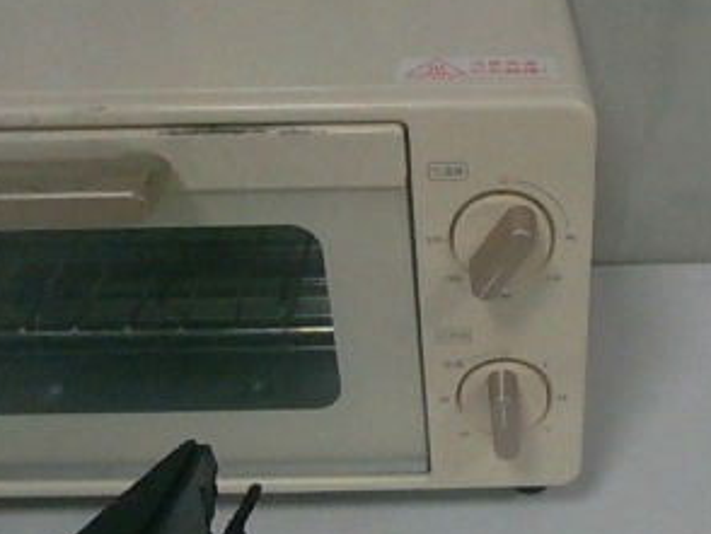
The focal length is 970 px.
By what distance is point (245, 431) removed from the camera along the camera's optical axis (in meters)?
0.406

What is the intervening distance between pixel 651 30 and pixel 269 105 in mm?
254

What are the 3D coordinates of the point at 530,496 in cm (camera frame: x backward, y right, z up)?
(-43.9, 8.1, -10.5)

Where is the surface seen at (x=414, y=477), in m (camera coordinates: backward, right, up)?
(-0.407, 0.026, -0.088)

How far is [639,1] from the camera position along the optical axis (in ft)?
1.558

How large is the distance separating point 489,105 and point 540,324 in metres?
0.092

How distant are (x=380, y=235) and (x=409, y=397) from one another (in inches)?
3.07

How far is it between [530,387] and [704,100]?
23.0cm

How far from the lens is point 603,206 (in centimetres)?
56.2

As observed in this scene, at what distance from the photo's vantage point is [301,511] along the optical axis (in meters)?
0.448

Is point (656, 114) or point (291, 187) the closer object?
point (291, 187)

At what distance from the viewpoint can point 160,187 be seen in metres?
0.326

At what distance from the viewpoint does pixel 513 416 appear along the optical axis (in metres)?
0.376

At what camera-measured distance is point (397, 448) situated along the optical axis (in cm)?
40.3

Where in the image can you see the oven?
(153, 51)

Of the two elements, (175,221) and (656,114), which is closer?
(175,221)

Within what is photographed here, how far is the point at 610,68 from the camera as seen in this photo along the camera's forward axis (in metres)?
0.501

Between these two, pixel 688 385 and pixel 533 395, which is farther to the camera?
pixel 688 385
